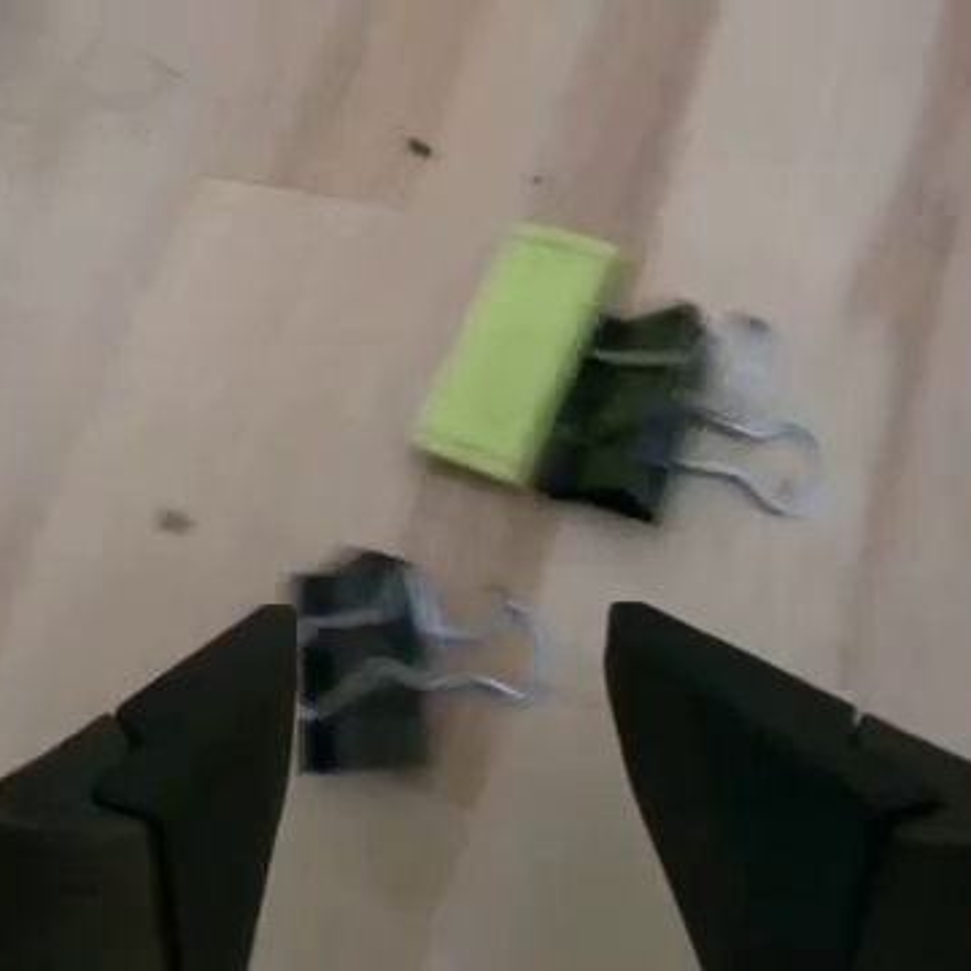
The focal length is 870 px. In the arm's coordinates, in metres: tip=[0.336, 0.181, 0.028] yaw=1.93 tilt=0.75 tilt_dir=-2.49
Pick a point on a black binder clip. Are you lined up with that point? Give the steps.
Black binder clip: pixel (629, 446)
Where the gripper would land, going straight down: (487, 678)
Gap right in the image ≈ 0.026 m
Gap up in the image ≈ 0.034 m
Image right, in the arm's axes = (cos(yaw), sin(yaw)) = (cos(1.93), sin(1.93)) = (-0.352, 0.936)
Image up, in the arm's axes = (-sin(yaw), cos(yaw)) = (-0.936, -0.352)
Move = gap right × image right + gap up × image up = 0.026 × (-0.352, 0.936) + 0.034 × (-0.936, -0.352) = (-0.041, 0.012) m
New position = tip + move = (0.336, 0.181) + (-0.041, 0.012) = (0.295, 0.193) m
Length of the move = √((-0.041)² + 0.012²) = 0.043 m
Lined up (within 0.02 m)? 0.043 ≥ 0.02, so no
